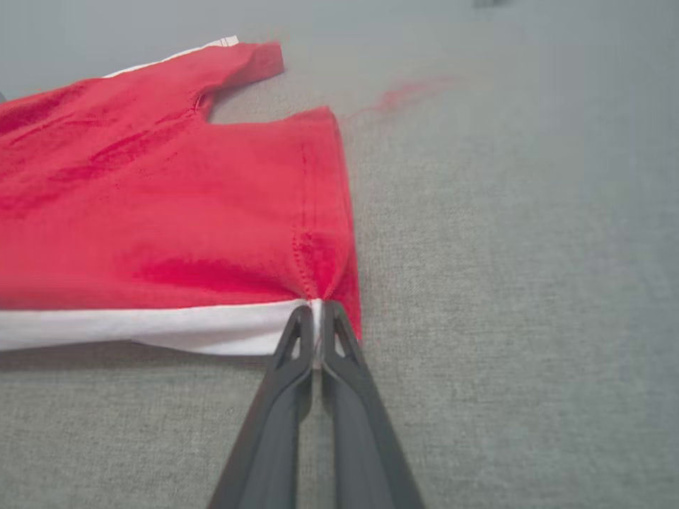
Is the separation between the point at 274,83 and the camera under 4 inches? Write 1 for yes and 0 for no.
0
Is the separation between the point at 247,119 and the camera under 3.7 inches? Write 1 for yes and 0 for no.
0
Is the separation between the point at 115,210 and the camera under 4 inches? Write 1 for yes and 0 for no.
0
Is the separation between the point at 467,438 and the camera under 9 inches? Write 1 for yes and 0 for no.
1
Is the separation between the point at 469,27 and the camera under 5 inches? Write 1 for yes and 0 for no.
0
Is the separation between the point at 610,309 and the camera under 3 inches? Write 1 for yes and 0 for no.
0
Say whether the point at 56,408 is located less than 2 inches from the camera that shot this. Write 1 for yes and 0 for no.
0
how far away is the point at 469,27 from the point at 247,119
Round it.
8 inches
